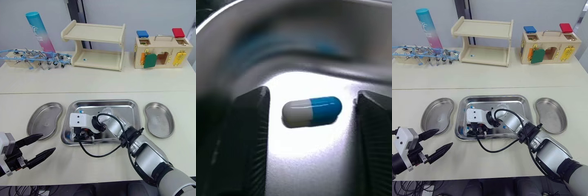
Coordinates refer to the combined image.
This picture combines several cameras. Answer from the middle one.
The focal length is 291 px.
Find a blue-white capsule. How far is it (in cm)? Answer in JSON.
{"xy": [312, 110], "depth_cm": 10.4}
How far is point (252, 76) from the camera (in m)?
0.109
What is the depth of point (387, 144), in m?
0.071
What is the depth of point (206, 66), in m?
0.094
